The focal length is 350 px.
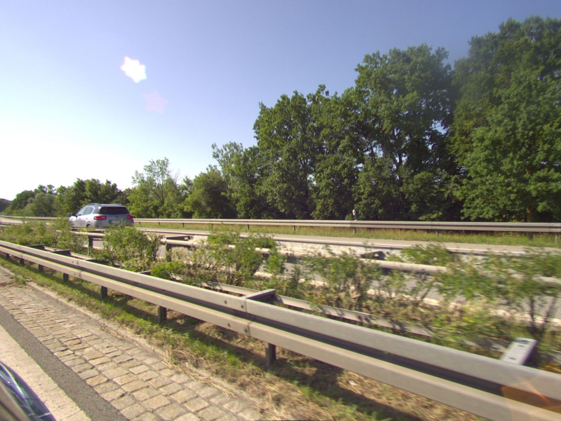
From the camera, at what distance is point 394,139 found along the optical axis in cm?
4318

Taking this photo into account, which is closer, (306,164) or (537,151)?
(537,151)

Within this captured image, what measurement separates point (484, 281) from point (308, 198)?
1773 inches

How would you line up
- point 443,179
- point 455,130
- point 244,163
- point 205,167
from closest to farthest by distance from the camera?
point 455,130 → point 443,179 → point 244,163 → point 205,167

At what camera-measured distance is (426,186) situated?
3483cm

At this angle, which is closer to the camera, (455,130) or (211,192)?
(455,130)

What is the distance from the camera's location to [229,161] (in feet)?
190

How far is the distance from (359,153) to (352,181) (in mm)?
5854

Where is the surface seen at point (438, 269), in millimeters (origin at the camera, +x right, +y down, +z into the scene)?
(1368, 496, 2980)

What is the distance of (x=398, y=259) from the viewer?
315 centimetres

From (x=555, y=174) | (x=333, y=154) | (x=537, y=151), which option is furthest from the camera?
(x=333, y=154)

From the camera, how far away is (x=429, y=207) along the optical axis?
35441 millimetres

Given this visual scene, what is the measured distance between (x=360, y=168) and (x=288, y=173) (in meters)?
8.39

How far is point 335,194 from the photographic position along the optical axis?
41.7 m

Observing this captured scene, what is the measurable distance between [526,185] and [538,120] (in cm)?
431

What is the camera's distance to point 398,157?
4282 centimetres

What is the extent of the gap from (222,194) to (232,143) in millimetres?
8724

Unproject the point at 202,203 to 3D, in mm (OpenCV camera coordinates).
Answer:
(-13228, -1144, 60198)

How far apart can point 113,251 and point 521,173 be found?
2381cm

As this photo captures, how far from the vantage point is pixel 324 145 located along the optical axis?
176ft

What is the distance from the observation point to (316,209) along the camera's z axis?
46099 millimetres

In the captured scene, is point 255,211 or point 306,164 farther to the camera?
point 255,211

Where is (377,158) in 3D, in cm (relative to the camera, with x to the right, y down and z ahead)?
(1043, -541, 3722)
